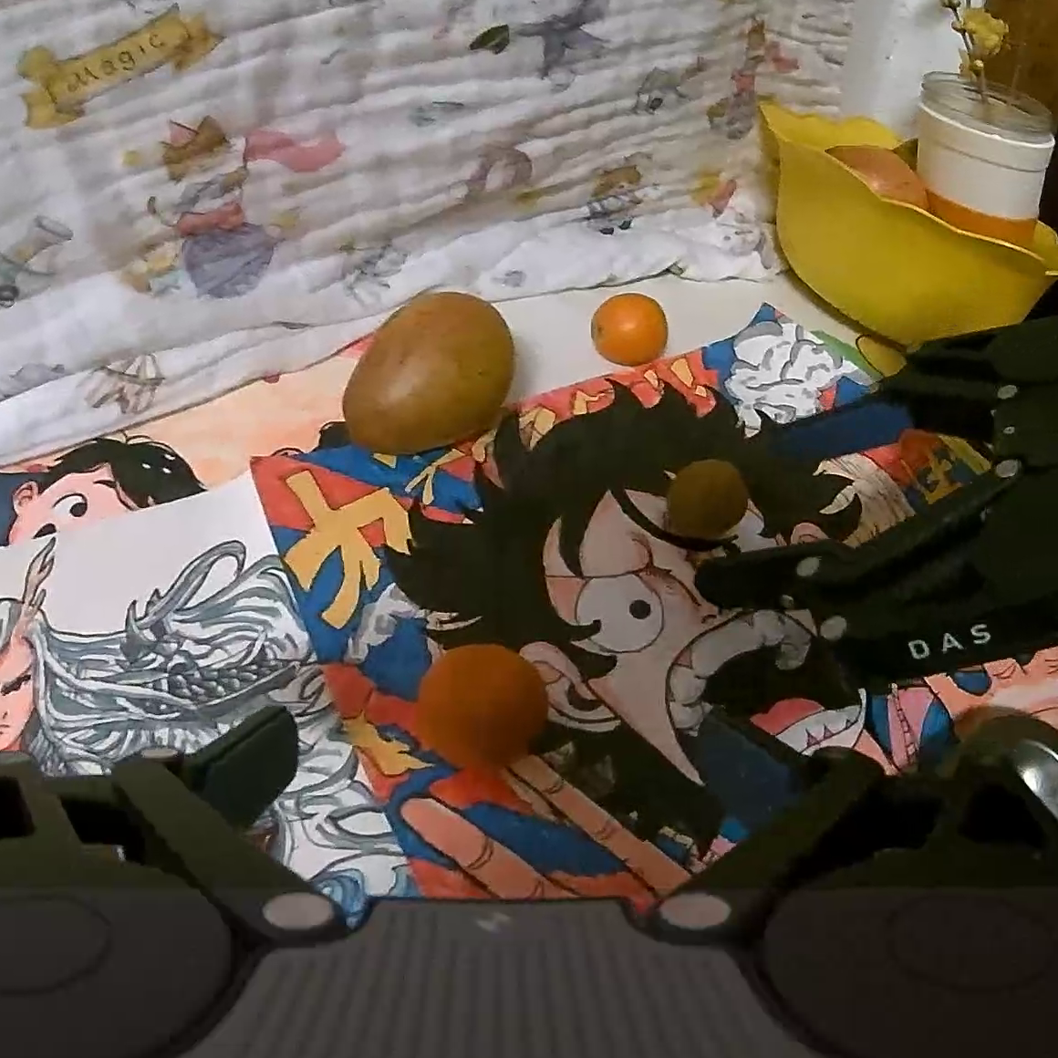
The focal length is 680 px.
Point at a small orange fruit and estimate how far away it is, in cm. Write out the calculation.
Pixel: (481, 707)
Opposite edges: (447, 760), (518, 653)
Size in the image = sqrt((518 - 447)^2 + (760 - 653)^2) = 128 px
True size ≈ 3.3 cm
Depth = focal length * true size / size in the image = 680 * 3.3 / 128 = 17.5 cm
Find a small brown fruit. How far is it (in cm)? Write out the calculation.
Pixel: (705, 497)
Opposite edges: (706, 541), (709, 459)
Size in the image = sqrt((709 - 706)^2 + (541 - 459)^2) = 82 px
True size ≈ 2.8 cm
Depth = focal length * true size / size in the image = 680 * 2.8 / 82 = 23.2 cm
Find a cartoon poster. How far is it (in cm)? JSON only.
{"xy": [345, 556], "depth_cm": 21.5}
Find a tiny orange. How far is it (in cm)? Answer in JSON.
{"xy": [628, 328], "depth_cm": 28.5}
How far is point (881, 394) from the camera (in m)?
0.204
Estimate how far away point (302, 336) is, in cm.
27.4
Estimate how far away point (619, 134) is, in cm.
29.5
